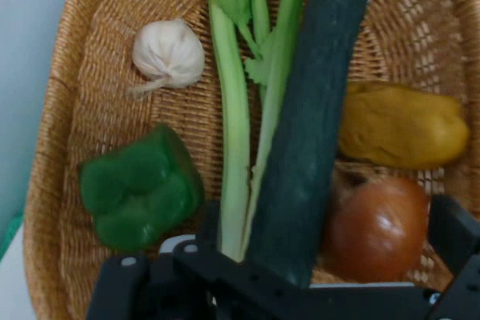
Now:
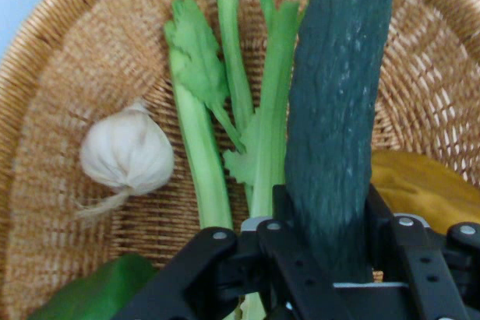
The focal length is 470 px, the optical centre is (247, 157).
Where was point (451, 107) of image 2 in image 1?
[429, 35]
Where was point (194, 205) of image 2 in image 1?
[217, 103]
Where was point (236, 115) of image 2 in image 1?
[256, 34]
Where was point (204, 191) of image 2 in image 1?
[227, 86]
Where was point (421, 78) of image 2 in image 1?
[407, 13]
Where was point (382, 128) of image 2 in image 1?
[374, 53]
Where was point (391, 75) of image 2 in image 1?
[383, 12]
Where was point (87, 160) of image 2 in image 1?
[138, 51]
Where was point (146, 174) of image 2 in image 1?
[183, 66]
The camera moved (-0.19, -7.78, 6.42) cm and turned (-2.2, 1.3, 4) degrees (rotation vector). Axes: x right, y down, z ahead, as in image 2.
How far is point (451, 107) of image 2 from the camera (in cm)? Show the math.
Match in image 1: (429, 35)
Lens distortion: small
With the camera's turn undone = (429, 35) rotated by (2.2, -1.3, -4) degrees = (409, 5)
Shift in y = 5 − 107 = -102 px
Pixels from centre = 5 − 157 = -152 px
Depth = (focal length × move down − pixels from centre × move ahead) ÷ shift = (470 × (-7.78) − (-152) × 6.42) ÷ (-102) = (-3656.6 − (-975.84)) ÷ (-102) = -2680.76 ÷ (-102) = 26.3 cm
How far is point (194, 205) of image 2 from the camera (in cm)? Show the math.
Match in image 1: (217, 103)
Lens distortion: small
With the camera's turn undone = (217, 103) rotated by (2.2, -1.3, -4) degrees = (202, 87)
Shift in y = 87 − 205 = -118 px
Pixels from centre = 87 − 157 = -70 px
Depth = (focal length × move down − pixels from centre × move ahead) ÷ shift = (470 × (-7.78) − (-70) × 6.42) ÷ (-118) = (-3656.6 − (-449.4)) ÷ (-118) = -3207.2 ÷ (-118) = 27.2 cm
